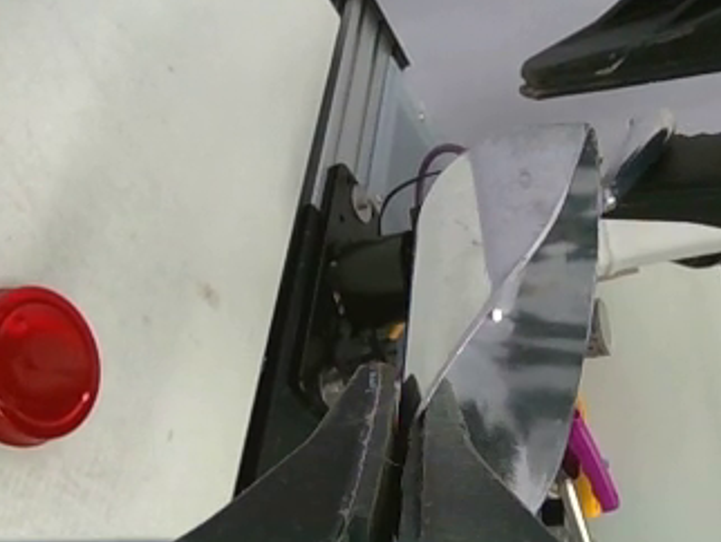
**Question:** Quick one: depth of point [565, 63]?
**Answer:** 22.7 cm

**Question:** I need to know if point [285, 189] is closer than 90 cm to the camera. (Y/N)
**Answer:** Y

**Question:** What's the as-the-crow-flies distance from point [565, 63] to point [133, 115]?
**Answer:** 29.4 cm

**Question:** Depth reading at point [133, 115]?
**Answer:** 46.6 cm

